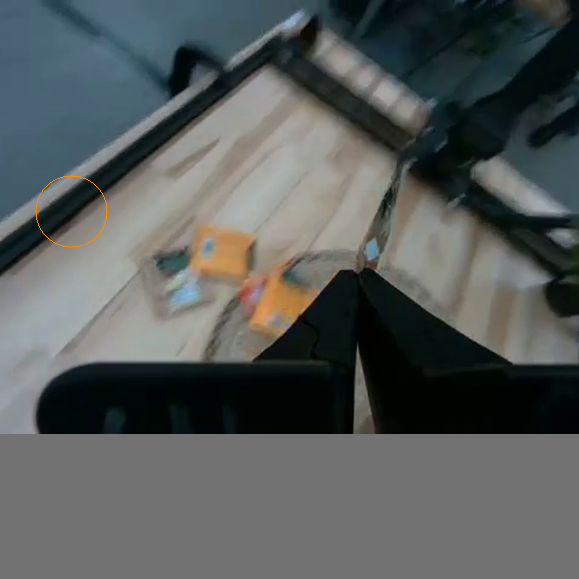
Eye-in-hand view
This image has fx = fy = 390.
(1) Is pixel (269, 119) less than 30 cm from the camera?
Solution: nope
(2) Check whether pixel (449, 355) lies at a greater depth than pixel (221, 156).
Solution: nope
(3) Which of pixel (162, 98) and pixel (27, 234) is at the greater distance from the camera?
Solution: pixel (162, 98)
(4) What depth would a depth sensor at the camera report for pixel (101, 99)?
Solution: 157.5 cm
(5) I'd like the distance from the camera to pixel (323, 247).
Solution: 54.7 cm
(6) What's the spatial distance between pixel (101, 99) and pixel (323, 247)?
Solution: 137.9 cm
